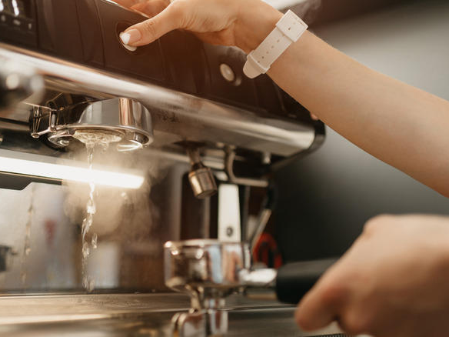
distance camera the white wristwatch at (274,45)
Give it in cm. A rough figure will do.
It's 55 cm away.

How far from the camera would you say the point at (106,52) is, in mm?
I'd estimate 485 mm.

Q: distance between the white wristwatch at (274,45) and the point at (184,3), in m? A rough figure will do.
0.09 m

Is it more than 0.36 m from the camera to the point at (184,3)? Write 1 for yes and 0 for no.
1

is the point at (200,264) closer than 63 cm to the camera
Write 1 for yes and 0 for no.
1

